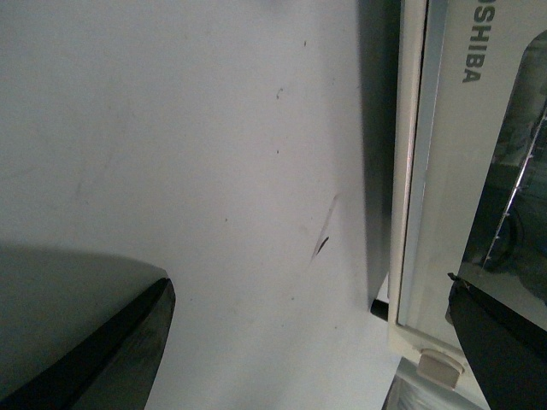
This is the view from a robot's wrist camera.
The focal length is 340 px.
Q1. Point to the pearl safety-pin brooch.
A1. I'd need a view that shows the pearl safety-pin brooch, and this one doesn't.

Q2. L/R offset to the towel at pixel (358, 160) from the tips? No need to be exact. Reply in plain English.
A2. No towel in view, so I can't say.

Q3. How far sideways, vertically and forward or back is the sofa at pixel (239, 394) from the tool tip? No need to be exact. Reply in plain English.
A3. I'd need a view that shows the sofa, and this one doesn't.

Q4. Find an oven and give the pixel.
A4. (444, 171)

